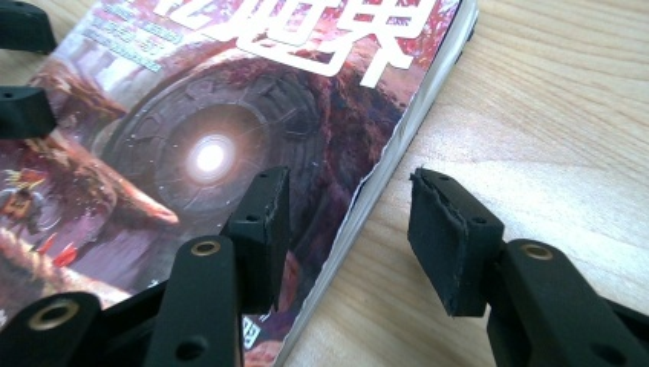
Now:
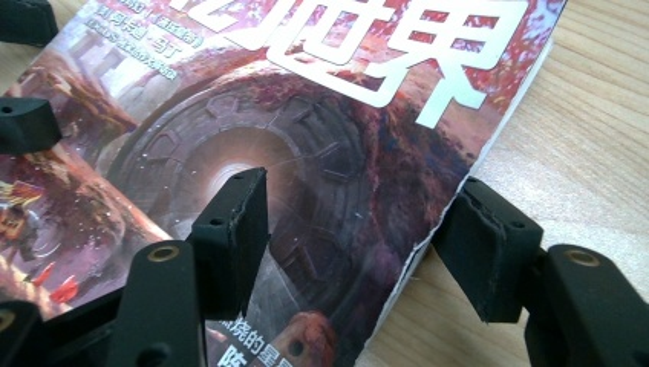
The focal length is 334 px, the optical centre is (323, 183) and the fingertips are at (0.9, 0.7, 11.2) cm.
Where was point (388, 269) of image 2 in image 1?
[340, 204]
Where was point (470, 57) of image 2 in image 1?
[401, 30]
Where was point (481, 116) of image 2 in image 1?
[410, 74]
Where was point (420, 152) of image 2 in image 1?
[363, 107]
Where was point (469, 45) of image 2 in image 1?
[399, 20]
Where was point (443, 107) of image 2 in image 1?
[381, 70]
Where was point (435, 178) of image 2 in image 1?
[376, 126]
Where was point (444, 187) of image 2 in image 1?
[383, 132]
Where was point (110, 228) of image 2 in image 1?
[104, 200]
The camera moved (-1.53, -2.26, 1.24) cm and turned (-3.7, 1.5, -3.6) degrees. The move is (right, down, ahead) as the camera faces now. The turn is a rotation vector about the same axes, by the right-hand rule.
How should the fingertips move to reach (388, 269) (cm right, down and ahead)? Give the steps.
In image 1: (340, 204)
Lens distortion: small
Without the rotation = (340, 204) rotated by (3.7, -1.5, 3.6) degrees = (331, 183)
Shift in y = 183 - 269 = -86 px
Pixels from centre = 183 - 183 = 0 px
Depth = (focal length · move down - pixels from centre · move ahead) / shift = (334 · (-2.26) - 0 · 1.24) / (-86) = (-754.84 - 0) / (-86) = -754.84 / (-86) = 8.8 cm
Right of the camera = (x - centre x) · depth / focal length = (388 - 323) · 8.8 / 334 = 1.7 cm
Down from the camera = (y - centre y) · depth / focal length = (269 - 183) · 8.8 / 334 = 2.3 cm
From the fingertips = (right, down, depth) - fingertips = (1.7, 2.3, 8.8) - (0.9, 0.7, 11.2) = (0.8, 1.6, -2.4) cm
Would the fingertips close on that exact spot? maybe
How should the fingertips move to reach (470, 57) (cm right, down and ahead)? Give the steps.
In image 1: (401, 30)
Lens distortion: small
Without the rotation = (401, 30) rotated by (3.7, -1.5, 3.6) degrees = (405, 9)
Shift in x = 405 - 470 = -65 px
Pixels from centre = 405 - 323 = 82 px
Depth = (focal length · move right - pixels from centre · move ahead) / shift = (334 · (-1.53) - 82 · 1.24) / (-65) = (-511.02 - 101.68) / (-65) = -612.7 / (-65) = 9.4 cm
Right of the camera = (x - centre x) · depth / focal length = (470 - 323) · 9.4 / 334 = 4.1 cm
Down from the camera = (y - centre y) · depth / focal length = (57 - 183) · 9.4 / 334 = -3.5 cm
From the fingertips = (right, down, depth) - fingertips = (4.1, -3.5, 9.4) - (0.9, 0.7, 11.2) = (3.2, -4.2, -1.8) cm
Would the fingertips close on that exact spot? no
